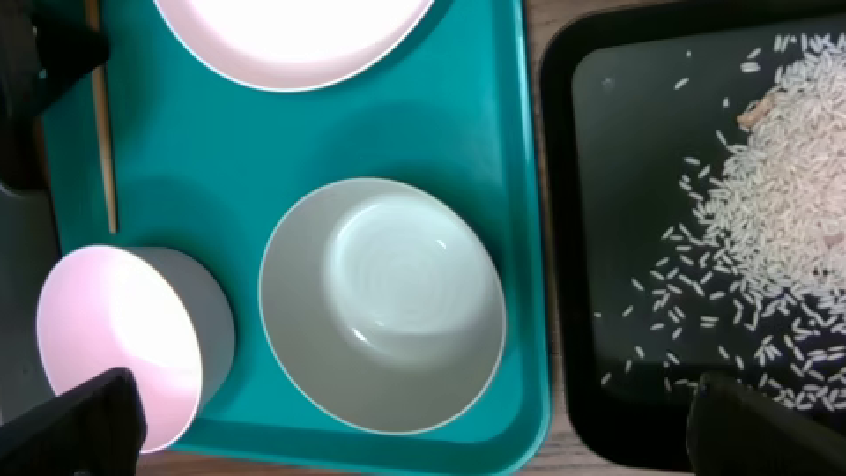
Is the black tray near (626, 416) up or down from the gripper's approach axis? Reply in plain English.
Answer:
In the gripper's own frame, the vertical direction toward the black tray near (626, 416) is down.
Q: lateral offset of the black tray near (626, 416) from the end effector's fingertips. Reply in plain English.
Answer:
Laterally, the black tray near (626, 416) lies away from the gripper tips by 10.2 centimeters right.
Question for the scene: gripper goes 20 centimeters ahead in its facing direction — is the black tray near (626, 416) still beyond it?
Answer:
Nope
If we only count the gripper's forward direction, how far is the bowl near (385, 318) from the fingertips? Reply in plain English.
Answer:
The fingertips would draw even with the bowl near (385, 318) after a forward move of 17.9 centimeters.
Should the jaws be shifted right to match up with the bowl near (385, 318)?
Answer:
Nope
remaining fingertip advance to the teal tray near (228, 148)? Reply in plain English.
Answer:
The forward offset of the teal tray near (228, 148) from the gripper's fingertips along the gripper's pointing direction is 24.0 centimeters.
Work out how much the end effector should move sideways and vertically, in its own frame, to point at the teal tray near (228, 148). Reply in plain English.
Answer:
The in-plane displacement from the gripper axis to the teal tray near (228, 148) amounts to 10.9 centimeters left and 4.4 centimeters down.
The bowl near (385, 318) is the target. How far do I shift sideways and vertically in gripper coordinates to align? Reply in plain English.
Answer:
Aligning the claw with the bowl near (385, 318) in the gripper's frame takes 1.6 centimeters left and 11.8 centimeters down.
